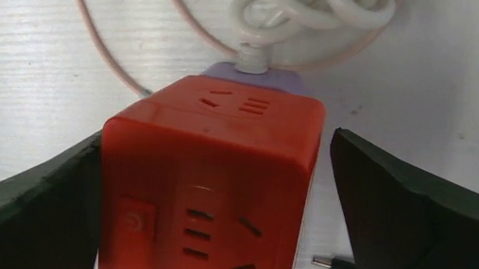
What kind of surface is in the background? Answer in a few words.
A light, pale surface
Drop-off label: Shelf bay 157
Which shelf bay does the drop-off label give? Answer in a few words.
Shelf bay 157
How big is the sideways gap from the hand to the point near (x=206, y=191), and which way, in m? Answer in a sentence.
Lining my fingers up with the point near (x=206, y=191) takes a sideways move of 0.005 meters to the left.
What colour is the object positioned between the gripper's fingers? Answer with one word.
Red
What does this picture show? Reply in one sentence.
A red, boxy plastic object with dark slots and a pale coiled cord at its top sits between two black gripper fingers over a light surface.
